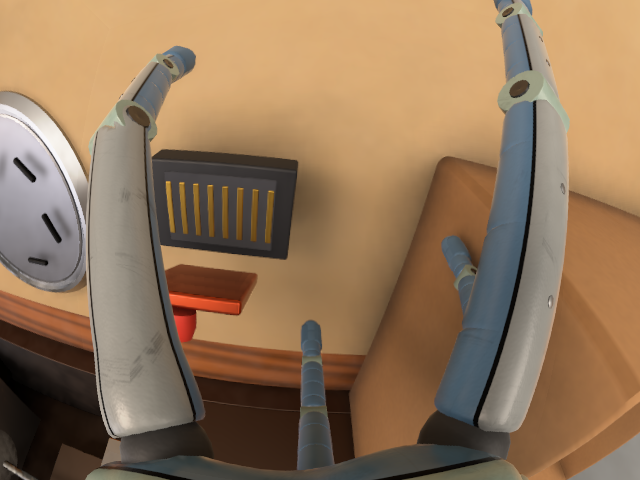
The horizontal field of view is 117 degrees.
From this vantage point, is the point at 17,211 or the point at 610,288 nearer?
the point at 610,288

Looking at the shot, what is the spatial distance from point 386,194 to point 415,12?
0.480 feet

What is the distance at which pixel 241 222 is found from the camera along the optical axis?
0.205m

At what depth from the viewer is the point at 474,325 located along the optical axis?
0.136 ft

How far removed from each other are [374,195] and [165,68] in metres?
0.192

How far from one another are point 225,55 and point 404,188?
0.173 m

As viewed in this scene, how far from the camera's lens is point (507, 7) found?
7.2cm

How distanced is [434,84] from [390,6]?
66 mm

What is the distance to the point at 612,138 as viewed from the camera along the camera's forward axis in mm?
214

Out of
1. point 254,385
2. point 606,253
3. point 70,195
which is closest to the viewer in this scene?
point 606,253

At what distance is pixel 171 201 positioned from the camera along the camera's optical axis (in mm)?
194

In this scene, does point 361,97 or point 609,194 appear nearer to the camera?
point 361,97

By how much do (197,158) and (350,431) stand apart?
386mm

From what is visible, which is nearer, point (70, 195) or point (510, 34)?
point (510, 34)

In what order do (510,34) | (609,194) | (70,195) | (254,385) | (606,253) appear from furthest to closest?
(254,385) → (609,194) → (70,195) → (606,253) → (510,34)

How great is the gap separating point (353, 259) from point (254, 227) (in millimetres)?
113

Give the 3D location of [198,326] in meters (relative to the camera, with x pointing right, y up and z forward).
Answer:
(-0.142, -0.101, 0.336)

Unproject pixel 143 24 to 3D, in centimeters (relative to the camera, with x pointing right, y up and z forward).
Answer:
(-13.0, 15.9, 16.6)

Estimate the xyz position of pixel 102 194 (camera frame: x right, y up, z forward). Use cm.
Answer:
(-4.0, 0.8, 4.8)

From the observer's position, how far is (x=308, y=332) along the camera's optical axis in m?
0.213

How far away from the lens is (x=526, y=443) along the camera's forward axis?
0.319 ft

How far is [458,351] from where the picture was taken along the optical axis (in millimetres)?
42

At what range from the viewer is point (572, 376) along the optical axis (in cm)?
8.5
